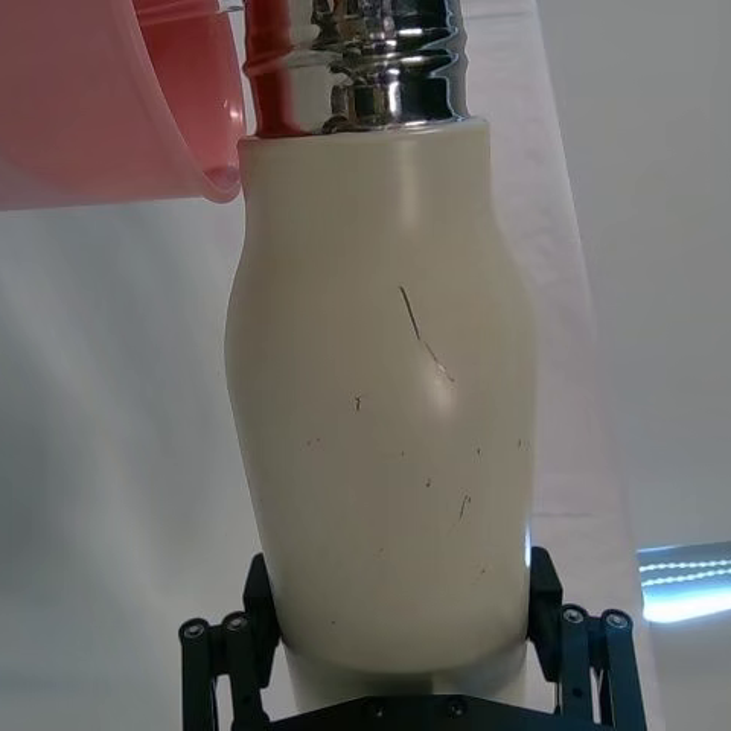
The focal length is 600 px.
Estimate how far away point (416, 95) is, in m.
0.099
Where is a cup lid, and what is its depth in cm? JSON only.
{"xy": [55, 108], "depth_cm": 8.8}
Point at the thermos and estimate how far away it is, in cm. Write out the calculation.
Position in the image: (386, 411)
Edges: (226, 339), (535, 339)
Apparent size = 535 - 226 = 309 px
Physical size ~ 6.0 cm
Distance = focal length * physical size / apparent size = 600 * 6.0 / 309 = 11.7 cm
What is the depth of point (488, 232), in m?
0.109
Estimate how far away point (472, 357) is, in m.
0.108
